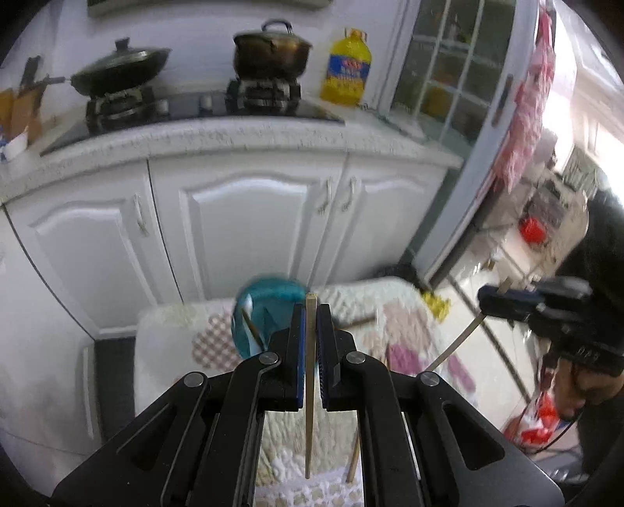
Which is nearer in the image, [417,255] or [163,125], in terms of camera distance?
[163,125]

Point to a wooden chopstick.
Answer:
(309,429)

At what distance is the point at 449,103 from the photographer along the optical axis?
2.174 feet

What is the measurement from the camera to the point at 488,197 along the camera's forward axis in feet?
2.72

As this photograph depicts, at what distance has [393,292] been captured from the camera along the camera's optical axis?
1.671 ft

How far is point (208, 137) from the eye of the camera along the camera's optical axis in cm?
36.1

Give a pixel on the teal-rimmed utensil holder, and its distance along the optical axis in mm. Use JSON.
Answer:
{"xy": [269, 304], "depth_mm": 314}

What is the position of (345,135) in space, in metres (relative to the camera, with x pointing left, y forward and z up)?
(-0.080, 0.465, 0.257)

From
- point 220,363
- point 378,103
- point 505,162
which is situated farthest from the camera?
point 378,103

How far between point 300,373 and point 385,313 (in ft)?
1.39

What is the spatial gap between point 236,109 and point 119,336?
0.86 meters

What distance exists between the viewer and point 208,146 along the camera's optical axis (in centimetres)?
37.3

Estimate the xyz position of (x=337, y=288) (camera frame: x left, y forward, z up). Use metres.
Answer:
(-0.059, 0.488, -0.066)

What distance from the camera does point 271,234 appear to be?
0.63 meters

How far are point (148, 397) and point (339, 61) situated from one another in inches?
43.54

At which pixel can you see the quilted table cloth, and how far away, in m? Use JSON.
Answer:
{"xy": [176, 332], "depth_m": 0.349}

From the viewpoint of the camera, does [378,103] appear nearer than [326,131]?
No

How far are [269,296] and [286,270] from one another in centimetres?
45.5

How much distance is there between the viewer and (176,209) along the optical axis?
0.46m

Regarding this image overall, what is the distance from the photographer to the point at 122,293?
0.54m
